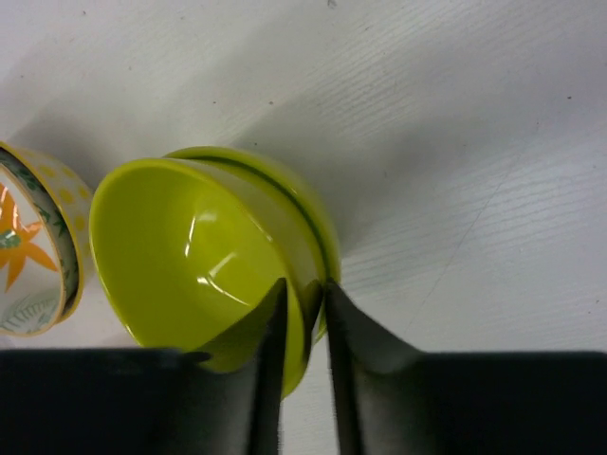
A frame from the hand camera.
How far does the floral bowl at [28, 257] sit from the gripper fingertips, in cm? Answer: Around 21.9 cm
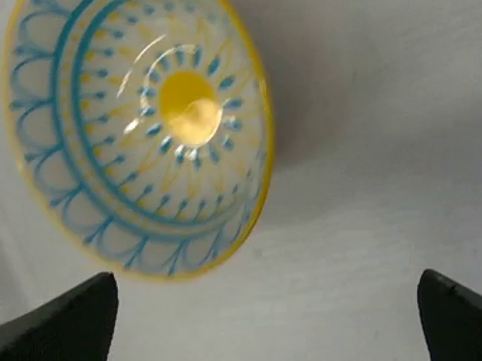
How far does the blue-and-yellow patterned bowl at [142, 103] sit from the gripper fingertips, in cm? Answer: Around 11.8 cm
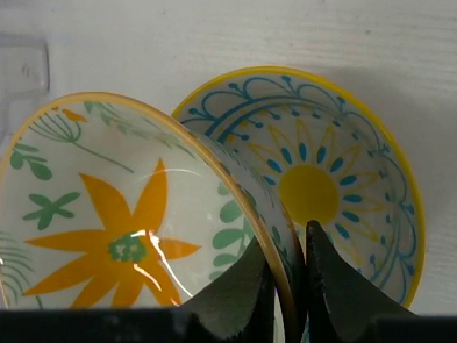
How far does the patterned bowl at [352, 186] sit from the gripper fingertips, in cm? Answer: Around 6.4 cm
